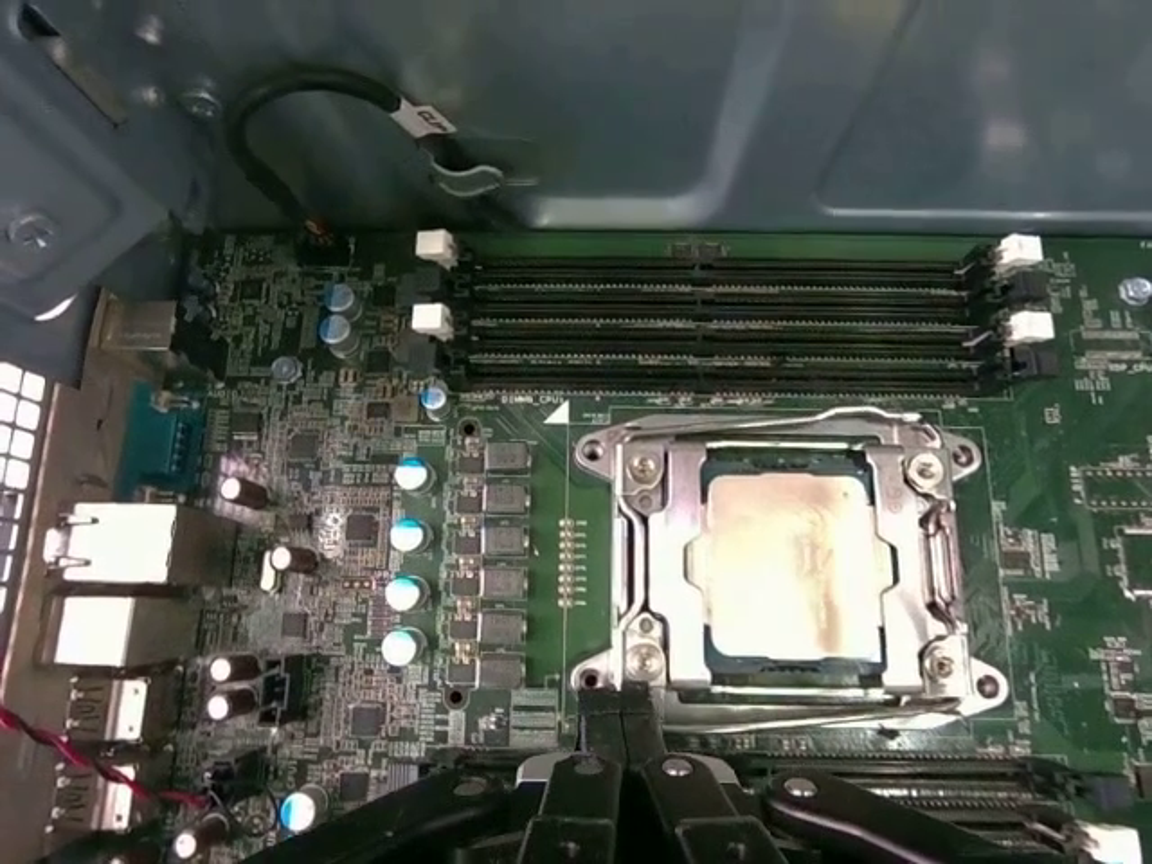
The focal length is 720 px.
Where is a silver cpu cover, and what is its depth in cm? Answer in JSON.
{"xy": [785, 557], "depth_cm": 16.8}
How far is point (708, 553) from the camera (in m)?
0.170
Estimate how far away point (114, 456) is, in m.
0.169
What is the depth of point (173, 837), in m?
0.159
